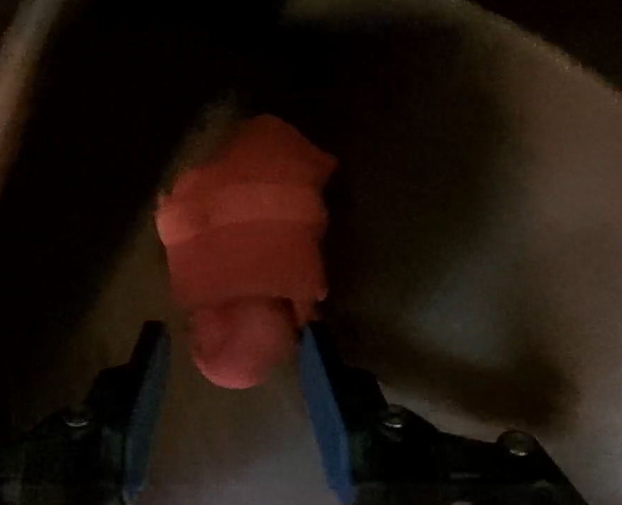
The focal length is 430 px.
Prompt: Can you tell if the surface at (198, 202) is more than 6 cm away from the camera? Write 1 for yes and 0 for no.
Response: 1

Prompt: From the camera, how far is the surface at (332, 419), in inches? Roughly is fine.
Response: 3

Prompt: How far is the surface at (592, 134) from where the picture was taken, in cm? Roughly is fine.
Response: 9

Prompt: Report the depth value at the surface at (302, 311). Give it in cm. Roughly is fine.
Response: 12

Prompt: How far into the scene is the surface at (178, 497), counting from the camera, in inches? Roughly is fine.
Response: 6

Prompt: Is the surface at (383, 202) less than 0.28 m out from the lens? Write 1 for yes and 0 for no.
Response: 1

